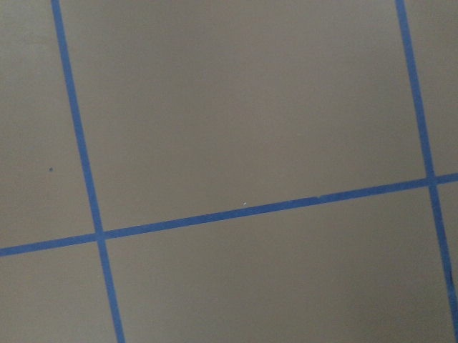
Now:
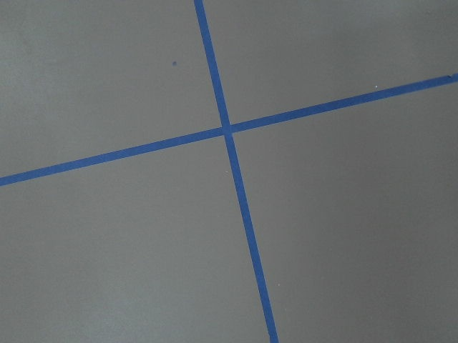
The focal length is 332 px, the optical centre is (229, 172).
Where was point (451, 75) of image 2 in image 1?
[319, 196]
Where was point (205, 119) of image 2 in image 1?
[79, 224]
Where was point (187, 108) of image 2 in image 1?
[63, 212]
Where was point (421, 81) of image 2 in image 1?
[289, 201]
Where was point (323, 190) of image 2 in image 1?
[191, 300]
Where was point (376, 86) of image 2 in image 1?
[244, 203]
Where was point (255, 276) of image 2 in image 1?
out of view
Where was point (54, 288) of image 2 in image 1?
out of view
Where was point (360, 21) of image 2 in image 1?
[231, 139]
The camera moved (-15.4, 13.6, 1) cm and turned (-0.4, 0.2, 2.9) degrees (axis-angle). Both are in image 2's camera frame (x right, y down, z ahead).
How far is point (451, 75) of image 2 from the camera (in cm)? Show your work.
Same point in image 1: (319, 196)
Lens distortion: small
Without the rotation = (319, 196) rotated by (0.4, -0.2, -2.9) degrees = (319, 189)
Parallax in x = 319 − 451 = -132 px
Pixels from centre = 319 − 229 = 90 px
Depth = (focal length × move right − pixels from centre × move ahead) ÷ parallax = (332 × (-15.4) − 90 × 1) ÷ (-132) = (-5112.8 − 90) ÷ (-132) = -5202.8 ÷ (-132) = 39.4 cm
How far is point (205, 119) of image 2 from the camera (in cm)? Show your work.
Same point in image 1: (79, 224)
Lens distortion: small
Without the rotation = (79, 224) rotated by (0.4, -0.2, -2.9) degrees = (81, 229)
Parallax in x = 81 − 205 = -124 px
Pixels from centre = 81 − 229 = -148 px
Depth = (focal length × move right − pixels from centre × move ahead) ÷ parallax = (332 × (-15.4) − (-148) × 1) ÷ (-124) = (-5112.8 − (-148)) ÷ (-124) = -4964.8 ÷ (-124) = 40.0 cm
